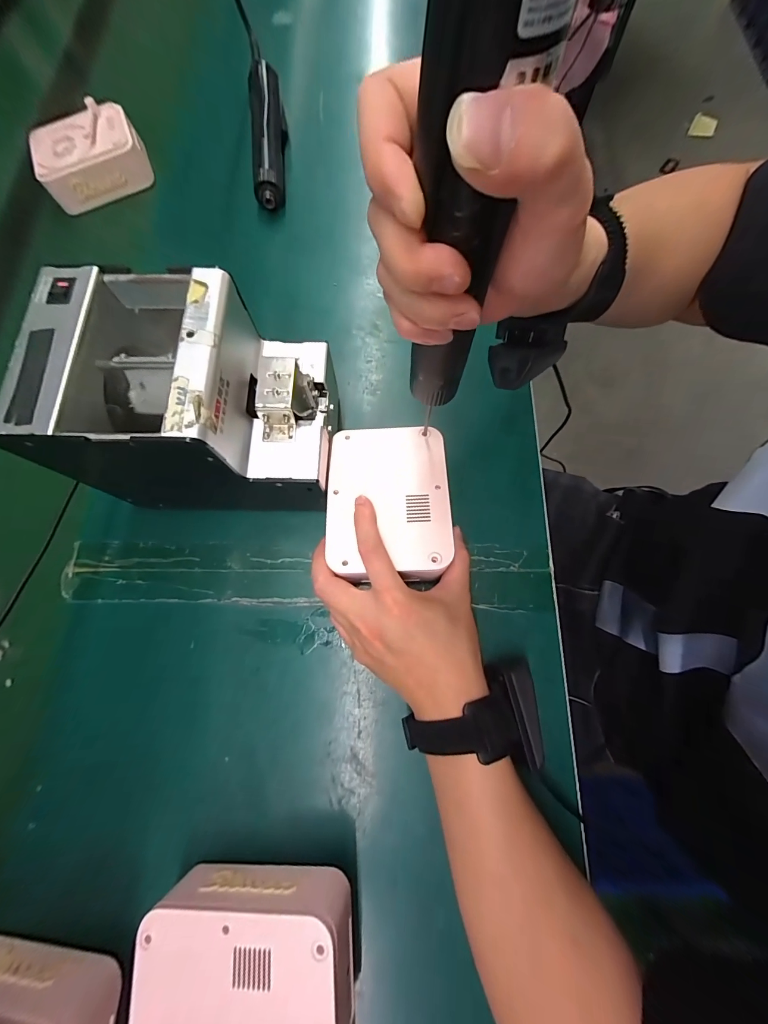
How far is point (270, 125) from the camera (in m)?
0.42
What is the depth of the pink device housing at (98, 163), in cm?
46.3
